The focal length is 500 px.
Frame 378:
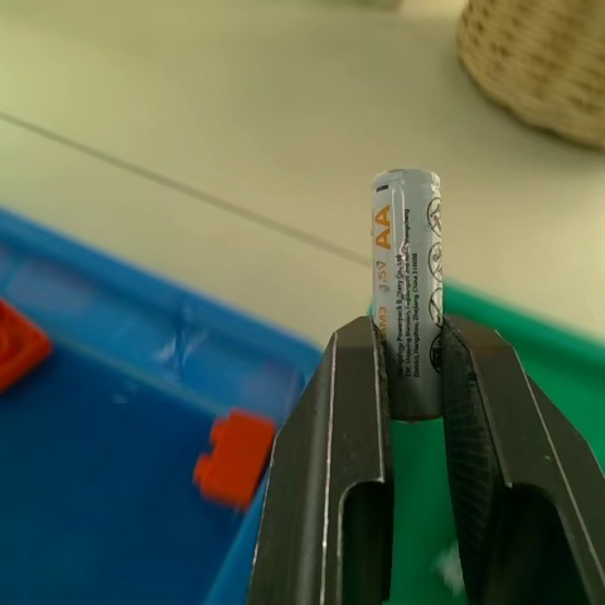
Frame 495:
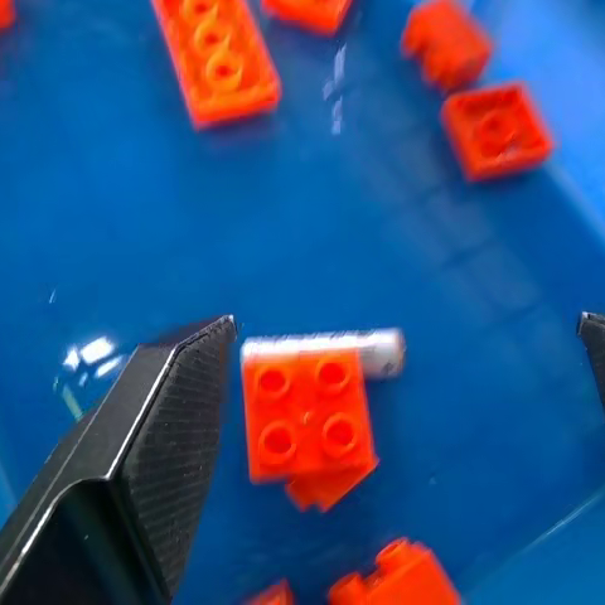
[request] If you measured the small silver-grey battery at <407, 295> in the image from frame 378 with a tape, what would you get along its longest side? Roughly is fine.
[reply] 46 millimeters
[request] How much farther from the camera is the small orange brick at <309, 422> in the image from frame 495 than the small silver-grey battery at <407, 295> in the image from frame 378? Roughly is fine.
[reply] 36 millimeters
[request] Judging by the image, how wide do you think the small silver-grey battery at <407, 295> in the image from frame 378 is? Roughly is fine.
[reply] 13 millimeters
